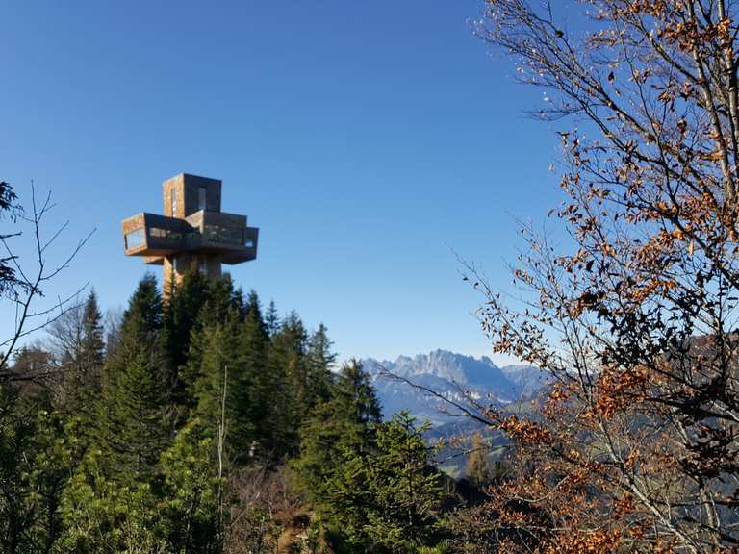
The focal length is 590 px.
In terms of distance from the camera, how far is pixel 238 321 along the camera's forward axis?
45.1 m

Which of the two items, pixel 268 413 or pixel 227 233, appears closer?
pixel 268 413

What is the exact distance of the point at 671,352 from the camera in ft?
15.3

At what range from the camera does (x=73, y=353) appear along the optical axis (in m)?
42.8

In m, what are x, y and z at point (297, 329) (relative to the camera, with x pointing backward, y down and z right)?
(-52.19, 4.65, -6.36)

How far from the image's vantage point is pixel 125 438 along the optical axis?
78.7 feet

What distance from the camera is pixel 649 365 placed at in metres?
4.57

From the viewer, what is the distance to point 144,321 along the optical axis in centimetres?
4616

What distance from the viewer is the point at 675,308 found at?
469 centimetres

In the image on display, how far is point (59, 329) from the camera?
143 ft

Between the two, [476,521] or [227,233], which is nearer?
[476,521]

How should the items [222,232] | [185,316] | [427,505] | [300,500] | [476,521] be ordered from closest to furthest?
[476,521] → [427,505] → [300,500] → [185,316] → [222,232]

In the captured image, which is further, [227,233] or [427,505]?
[227,233]

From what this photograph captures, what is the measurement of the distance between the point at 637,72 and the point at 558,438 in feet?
13.3

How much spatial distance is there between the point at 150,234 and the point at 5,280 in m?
52.1

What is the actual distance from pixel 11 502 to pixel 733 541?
691 centimetres

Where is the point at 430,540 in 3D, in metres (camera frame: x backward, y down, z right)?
(-17.12, 7.66, 1.78)

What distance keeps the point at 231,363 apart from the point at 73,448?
1988 cm

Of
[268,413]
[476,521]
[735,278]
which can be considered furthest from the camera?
[268,413]

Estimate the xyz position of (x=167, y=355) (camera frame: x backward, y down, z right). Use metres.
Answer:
(-44.66, 5.95, -15.30)

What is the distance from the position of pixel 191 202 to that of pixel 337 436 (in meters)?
41.3

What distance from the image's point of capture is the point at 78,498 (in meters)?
9.11

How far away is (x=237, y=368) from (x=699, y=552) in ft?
98.3
